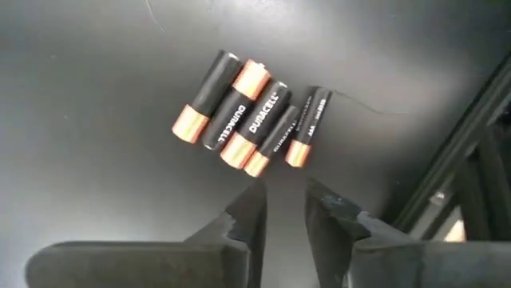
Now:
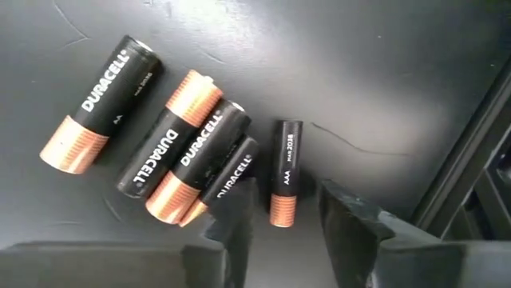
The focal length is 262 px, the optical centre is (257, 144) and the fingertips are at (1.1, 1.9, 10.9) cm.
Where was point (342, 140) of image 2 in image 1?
[361, 104]
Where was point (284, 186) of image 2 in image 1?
[307, 136]
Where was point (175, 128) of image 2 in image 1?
[243, 103]
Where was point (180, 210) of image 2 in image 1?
[243, 159]
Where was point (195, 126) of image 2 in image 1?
[253, 99]
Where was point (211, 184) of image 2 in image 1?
[264, 140]
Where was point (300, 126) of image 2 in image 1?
[329, 94]
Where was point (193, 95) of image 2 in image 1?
[251, 78]
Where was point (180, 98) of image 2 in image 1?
[242, 80]
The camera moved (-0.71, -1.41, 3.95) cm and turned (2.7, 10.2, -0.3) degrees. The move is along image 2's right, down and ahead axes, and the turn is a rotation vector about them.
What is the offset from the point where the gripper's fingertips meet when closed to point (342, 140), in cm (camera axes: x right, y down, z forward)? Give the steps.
Match in image 1: (361, 104)
Lens distortion: small
Without the rotation = (361, 104) rotated by (-2.7, -10.2, 0.3) degrees = (310, 119)
Parallax in x = 310 - 342 = -32 px
Pixels from centre = 310 - 257 = 53 px
Depth = (focal length × move right - pixels from centre × move ahead) / parallax = (262 × (-0.71) - 53 × 3.95) / (-32) = (-186.02 - 209.35) / (-32) = -395.37 / (-32) = 12.4 cm
Right of the camera = (x - centre x) × depth / focal length = (342 - 257) × 12.4 / 262 = 4.0 cm
Down from the camera = (y - centre y) × depth / focal length = (140 - 144) × 12.4 / 262 = -0.2 cm
Offset = (right, down, depth) - fingertips = (4.0, -0.2, 12.4) - (1.1, 1.9, 10.9) = (2.9, -2.1, 1.5) cm
Would closing now pinch that exact spot? no
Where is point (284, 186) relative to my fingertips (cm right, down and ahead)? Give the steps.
Match in image 1: (307, 136)
Lens distortion: small
Without the rotation = (307, 136) rotated by (-2.7, -10.2, 0.3) degrees = (260, 149)
Parallax in y = 149 - 186 = -37 px
Pixels from centre = 149 - 144 = 5 px
Depth = (focal length × move down - pixels from centre × move ahead) / parallax = (262 × (-1.41) - 5 × 3.95) / (-37) = (-369.42 - 19.75) / (-37) = -389.17 / (-37) = 10.5 cm
Right of the camera = (x - centre x) × depth / focal length = (284 - 257) × 10.5 / 262 = 1.1 cm
Down from the camera = (y - centre y) × depth / focal length = (186 - 144) × 10.5 / 262 = 1.7 cm
Offset = (right, down, depth) - fingertips = (1.1, 1.7, 10.5) - (1.1, 1.9, 10.9) = (0.0, -0.2, -0.4) cm
Would closing now pinch that exact spot? yes
